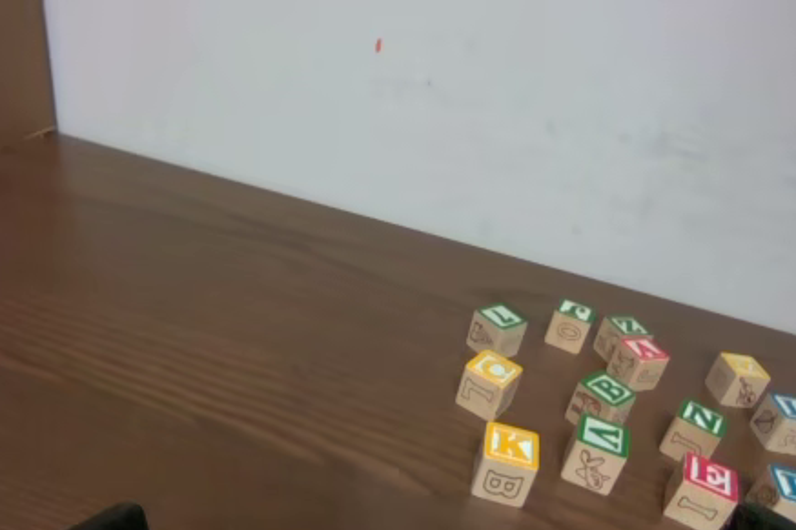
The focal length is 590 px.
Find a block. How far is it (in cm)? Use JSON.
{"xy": [702, 498], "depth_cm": 32.9}
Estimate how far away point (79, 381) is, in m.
0.339
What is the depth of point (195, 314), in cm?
42.0
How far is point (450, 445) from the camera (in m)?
0.358
